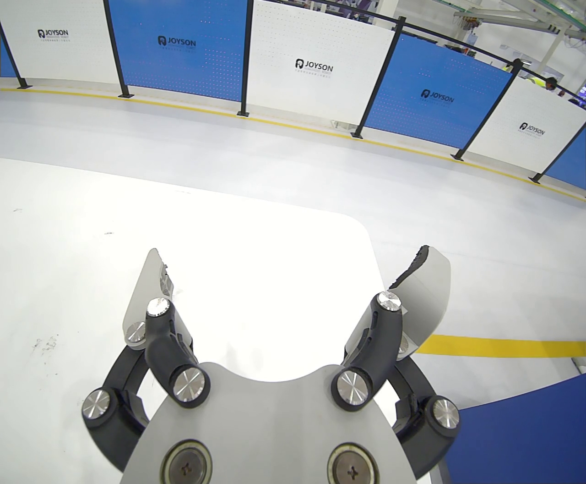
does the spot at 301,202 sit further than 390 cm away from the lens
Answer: Nope
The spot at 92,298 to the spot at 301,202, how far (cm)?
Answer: 140.4 cm
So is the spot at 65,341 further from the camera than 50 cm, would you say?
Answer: Nope
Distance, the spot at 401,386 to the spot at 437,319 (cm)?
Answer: 3.0 cm
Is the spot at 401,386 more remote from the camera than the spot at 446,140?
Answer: Nope
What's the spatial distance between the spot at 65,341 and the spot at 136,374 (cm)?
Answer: 23.7 cm
